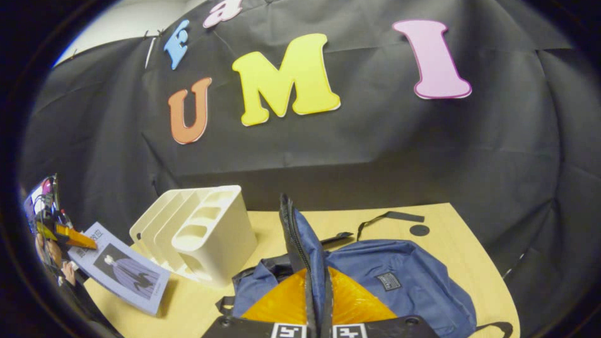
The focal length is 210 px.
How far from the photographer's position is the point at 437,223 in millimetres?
466

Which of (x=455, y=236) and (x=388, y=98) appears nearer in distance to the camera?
(x=455, y=236)

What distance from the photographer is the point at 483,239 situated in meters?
0.449

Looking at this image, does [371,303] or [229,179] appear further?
[229,179]

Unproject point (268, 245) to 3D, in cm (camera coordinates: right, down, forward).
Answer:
(-9.0, 23.1, 52.0)

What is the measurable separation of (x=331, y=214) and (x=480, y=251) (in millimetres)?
472

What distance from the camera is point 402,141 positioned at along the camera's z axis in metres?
0.508

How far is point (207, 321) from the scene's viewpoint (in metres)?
0.259

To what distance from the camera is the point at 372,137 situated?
1.761ft

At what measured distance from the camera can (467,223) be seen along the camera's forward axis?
19.05 inches

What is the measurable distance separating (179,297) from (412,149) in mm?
732

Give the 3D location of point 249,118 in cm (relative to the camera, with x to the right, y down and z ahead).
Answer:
(-17.4, -20.1, 68.0)

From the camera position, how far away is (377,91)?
49.7 cm

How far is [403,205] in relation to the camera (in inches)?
23.08

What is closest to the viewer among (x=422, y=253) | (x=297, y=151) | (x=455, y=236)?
(x=422, y=253)

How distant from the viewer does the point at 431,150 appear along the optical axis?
0.488 m

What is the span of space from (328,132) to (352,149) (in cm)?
9.0

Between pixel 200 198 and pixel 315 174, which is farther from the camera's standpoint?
pixel 315 174

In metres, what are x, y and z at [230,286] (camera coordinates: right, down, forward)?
(-0.158, 0.279, 0.359)

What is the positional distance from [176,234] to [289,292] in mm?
391

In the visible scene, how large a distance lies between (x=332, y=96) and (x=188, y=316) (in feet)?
2.332

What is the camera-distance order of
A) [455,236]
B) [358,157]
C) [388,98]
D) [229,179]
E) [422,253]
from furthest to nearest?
[229,179], [358,157], [388,98], [455,236], [422,253]

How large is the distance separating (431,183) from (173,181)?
113.1 centimetres
